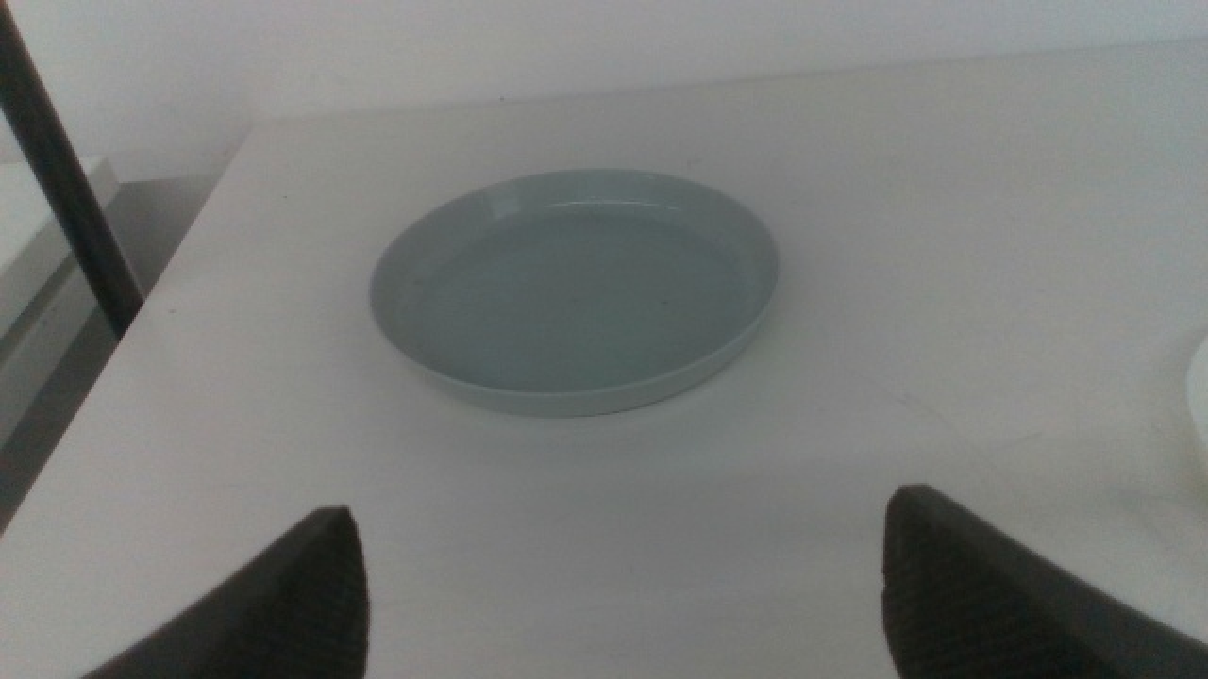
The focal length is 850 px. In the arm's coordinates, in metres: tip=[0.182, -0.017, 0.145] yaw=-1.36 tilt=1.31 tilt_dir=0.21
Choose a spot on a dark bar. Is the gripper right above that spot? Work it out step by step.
Dark bar: pixel (31, 114)
Where the gripper would land: below the image
Error right in the image ≈ -0.249 m
Error up in the image ≈ 0.278 m
Image right, in the arm's axes = (cos(yaw), sin(yaw)) = (cos(-1.36), sin(-1.36)) = (0.209, -0.978)
Image up, in the arm's axes = (-sin(yaw), cos(yaw)) = (0.978, 0.209)
Move = error right · image right + error up · image up = -0.249 · (0.209, -0.978) + 0.278 · (0.978, 0.209) = (0.220, 0.302) m
New position = tip + move = (0.182, -0.017) + (0.220, 0.302) = (0.402, 0.285) m
Length of the move = √(0.220² + 0.302²) = 0.374 m
Lined up (within 0.02 m)? 0.374 ≥ 0.02, so no
